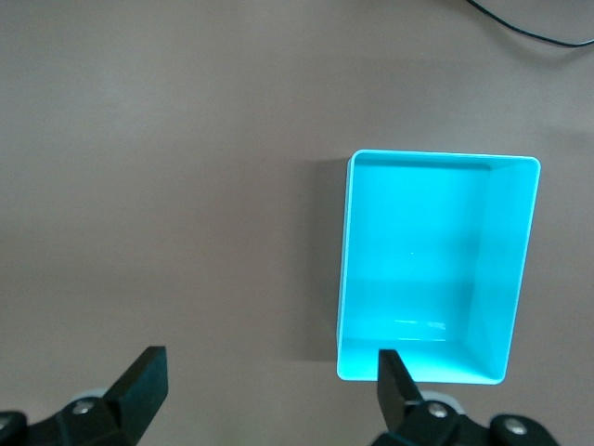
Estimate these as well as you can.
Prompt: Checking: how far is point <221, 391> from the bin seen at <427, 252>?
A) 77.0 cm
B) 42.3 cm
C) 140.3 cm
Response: B)

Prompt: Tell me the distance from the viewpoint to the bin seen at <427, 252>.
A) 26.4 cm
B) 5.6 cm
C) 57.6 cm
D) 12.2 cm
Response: C)

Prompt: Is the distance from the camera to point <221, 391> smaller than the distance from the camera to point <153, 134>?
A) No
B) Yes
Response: A)

